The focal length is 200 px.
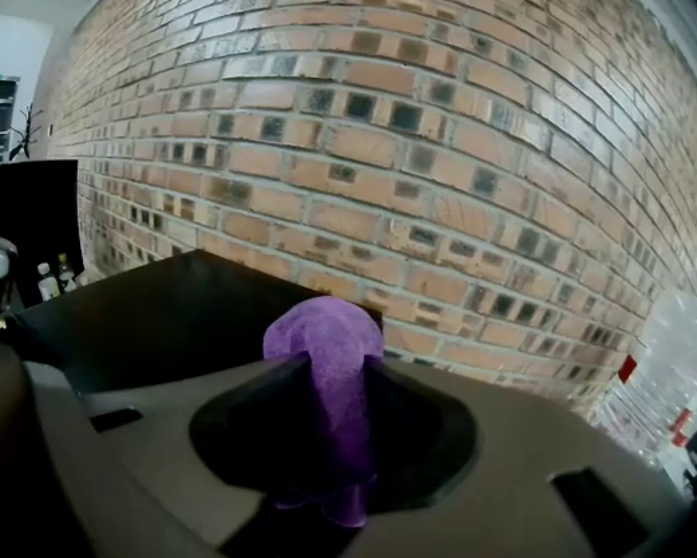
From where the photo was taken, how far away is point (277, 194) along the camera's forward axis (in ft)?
1.037

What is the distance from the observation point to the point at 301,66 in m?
0.223

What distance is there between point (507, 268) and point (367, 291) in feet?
0.838

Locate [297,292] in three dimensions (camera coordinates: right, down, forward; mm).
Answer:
(-87, 24, 341)

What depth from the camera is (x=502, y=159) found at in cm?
24.6

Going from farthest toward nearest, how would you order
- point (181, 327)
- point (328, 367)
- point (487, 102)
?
point (487, 102) > point (181, 327) > point (328, 367)

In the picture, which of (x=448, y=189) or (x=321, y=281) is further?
(x=321, y=281)

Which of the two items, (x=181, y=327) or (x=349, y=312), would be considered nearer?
(x=349, y=312)

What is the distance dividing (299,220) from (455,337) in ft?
1.212

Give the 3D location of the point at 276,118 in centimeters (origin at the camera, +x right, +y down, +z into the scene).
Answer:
(-12.1, -27.1, 26.4)

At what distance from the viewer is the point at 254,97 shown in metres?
0.250

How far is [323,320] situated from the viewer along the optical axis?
0.110 meters

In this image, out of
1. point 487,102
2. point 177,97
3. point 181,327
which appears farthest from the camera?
point 177,97

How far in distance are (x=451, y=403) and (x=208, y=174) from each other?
18.70 inches

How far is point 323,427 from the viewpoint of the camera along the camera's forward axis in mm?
96

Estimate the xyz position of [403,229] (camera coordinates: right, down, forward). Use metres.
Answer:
(0.089, -0.078, 0.311)

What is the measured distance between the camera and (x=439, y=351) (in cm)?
38.8

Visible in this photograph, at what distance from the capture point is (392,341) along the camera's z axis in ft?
1.287

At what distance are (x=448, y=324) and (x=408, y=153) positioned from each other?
308 millimetres

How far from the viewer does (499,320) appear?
0.346 meters

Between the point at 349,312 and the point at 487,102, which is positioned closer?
the point at 349,312

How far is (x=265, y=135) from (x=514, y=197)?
435 millimetres

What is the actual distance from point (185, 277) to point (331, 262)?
24.5 cm
